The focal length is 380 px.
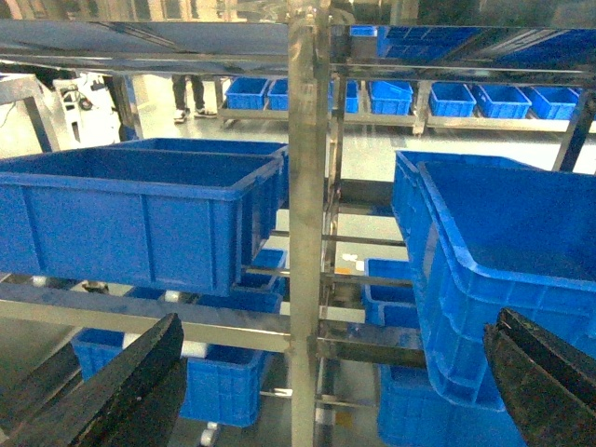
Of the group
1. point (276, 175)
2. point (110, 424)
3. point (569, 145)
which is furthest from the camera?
point (569, 145)

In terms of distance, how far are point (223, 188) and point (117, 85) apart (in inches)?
31.27

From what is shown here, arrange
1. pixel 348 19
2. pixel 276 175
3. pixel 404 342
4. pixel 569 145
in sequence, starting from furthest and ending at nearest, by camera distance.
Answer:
pixel 569 145
pixel 276 175
pixel 404 342
pixel 348 19

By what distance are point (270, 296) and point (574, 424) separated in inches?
40.57

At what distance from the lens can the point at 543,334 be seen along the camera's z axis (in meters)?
0.088

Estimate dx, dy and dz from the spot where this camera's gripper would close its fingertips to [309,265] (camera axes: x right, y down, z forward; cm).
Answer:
(-0.5, 1.6, 35.3)

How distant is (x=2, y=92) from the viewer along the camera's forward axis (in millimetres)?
1030

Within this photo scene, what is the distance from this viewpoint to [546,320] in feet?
1.118

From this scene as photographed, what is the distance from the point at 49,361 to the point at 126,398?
110.4 centimetres

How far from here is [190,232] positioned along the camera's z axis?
54.6 centimetres

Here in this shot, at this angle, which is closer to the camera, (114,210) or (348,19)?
(348,19)

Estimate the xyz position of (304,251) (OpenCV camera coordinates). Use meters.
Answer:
(-0.003, 0.021, 0.444)

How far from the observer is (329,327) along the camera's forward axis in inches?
21.14

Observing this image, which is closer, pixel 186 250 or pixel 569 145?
pixel 186 250

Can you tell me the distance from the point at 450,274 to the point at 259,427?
28.18 inches

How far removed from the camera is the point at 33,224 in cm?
58.0

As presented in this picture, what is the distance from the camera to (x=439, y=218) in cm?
46.4

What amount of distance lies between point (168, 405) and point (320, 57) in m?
0.320

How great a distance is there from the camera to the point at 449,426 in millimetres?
776

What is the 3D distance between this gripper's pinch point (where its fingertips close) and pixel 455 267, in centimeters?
30.6

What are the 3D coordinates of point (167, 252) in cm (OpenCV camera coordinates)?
(-21.1, 2.8, 56.6)

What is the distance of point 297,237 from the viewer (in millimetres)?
435

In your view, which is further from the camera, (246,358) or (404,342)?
(246,358)

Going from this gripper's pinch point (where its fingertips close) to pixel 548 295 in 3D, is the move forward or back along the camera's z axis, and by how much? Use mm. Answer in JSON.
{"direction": "forward", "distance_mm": 229}

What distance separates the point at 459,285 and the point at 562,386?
29.7 cm

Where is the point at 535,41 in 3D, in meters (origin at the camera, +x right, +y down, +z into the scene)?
(0.254, -0.215, 0.414)

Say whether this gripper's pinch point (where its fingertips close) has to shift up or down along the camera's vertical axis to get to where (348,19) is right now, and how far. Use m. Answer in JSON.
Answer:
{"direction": "up", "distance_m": 0.211}
